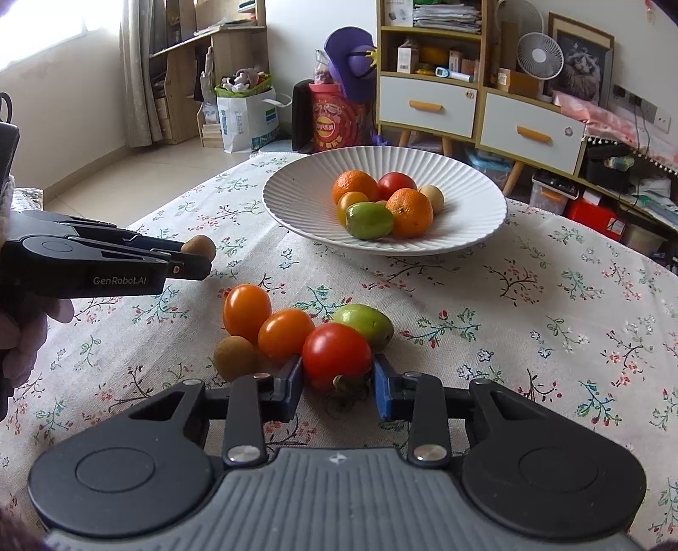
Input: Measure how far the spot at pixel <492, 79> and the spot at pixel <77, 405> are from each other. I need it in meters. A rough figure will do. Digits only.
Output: 1.23
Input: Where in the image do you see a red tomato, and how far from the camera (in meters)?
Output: <337, 355>, 0.13 m
